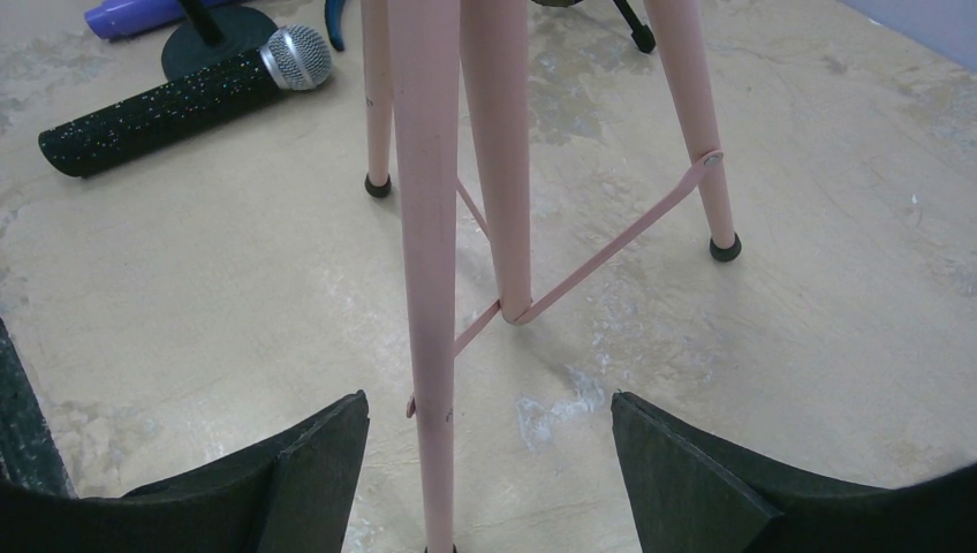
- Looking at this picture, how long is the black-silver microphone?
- 232mm
